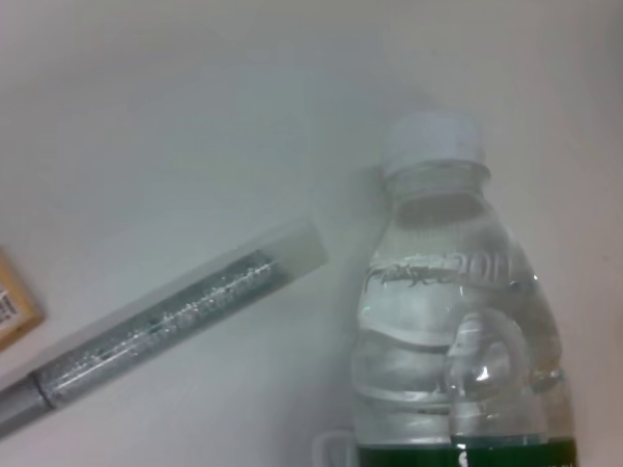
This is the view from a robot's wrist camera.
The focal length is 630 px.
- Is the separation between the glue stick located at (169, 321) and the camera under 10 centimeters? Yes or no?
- no
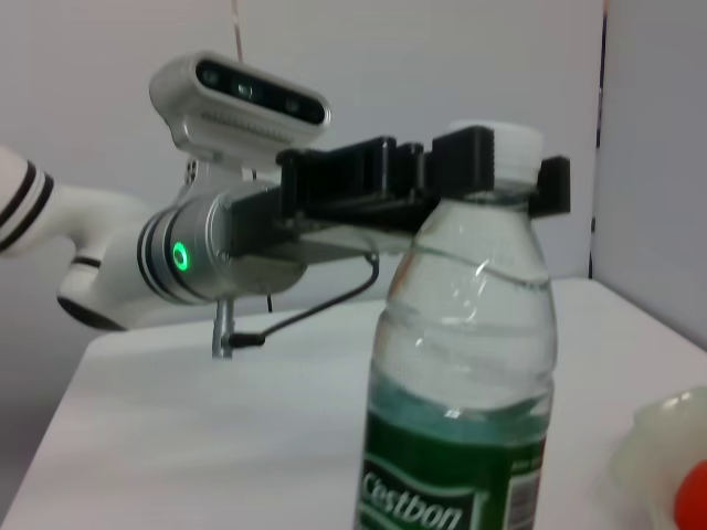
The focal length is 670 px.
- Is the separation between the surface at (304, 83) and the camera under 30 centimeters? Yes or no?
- no
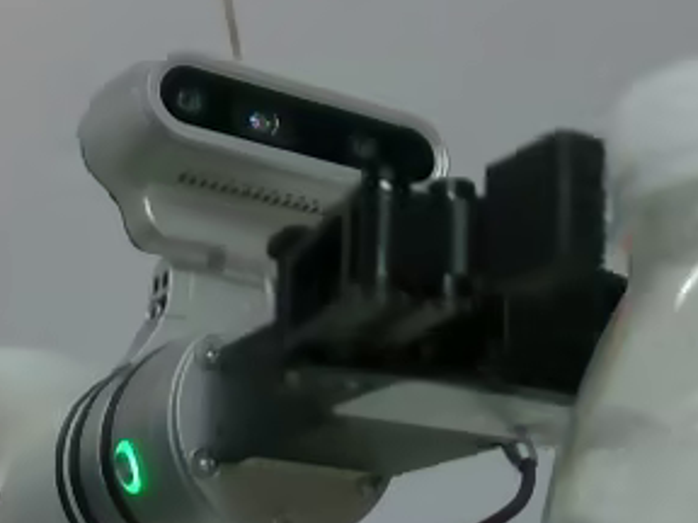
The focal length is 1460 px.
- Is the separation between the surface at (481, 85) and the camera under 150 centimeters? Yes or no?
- yes
